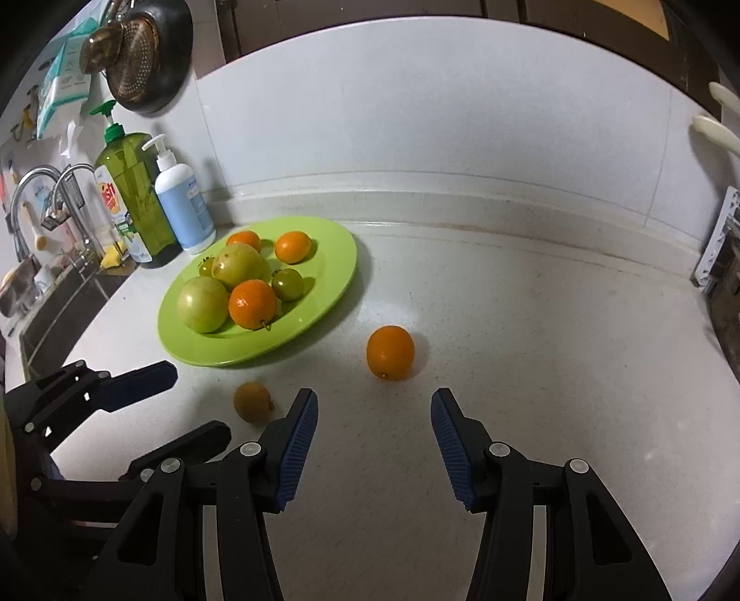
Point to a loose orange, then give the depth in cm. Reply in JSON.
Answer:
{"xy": [390, 352], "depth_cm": 17.1}

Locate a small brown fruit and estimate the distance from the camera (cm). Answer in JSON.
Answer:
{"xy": [252, 401], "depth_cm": 16.1}

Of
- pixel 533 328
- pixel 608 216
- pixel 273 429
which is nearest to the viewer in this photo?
pixel 273 429

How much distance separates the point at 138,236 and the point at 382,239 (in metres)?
0.36

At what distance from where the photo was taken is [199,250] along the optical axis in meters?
0.35

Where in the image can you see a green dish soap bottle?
(132, 185)

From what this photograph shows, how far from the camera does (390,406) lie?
0.570 ft

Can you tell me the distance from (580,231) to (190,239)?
0.50m

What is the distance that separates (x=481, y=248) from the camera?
280 millimetres

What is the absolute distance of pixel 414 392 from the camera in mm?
179

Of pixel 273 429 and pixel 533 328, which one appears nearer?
pixel 273 429

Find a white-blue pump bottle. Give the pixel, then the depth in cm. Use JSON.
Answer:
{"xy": [183, 204], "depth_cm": 29.4}

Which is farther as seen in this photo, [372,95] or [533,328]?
[372,95]

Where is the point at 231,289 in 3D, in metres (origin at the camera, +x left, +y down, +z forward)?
(0.130, -0.026, 0.236)

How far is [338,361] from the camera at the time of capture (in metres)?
0.20

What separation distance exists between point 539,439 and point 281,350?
0.20m

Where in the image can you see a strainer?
[134, 60]

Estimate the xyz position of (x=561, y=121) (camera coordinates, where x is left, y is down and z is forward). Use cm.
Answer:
(-18.9, -19.8, 18.9)

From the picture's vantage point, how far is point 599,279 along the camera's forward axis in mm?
232

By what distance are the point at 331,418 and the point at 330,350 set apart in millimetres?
56

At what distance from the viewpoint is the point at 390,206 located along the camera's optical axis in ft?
1.03

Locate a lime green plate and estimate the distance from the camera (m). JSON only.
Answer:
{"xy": [333, 250], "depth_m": 0.273}

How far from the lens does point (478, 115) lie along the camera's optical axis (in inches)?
8.62
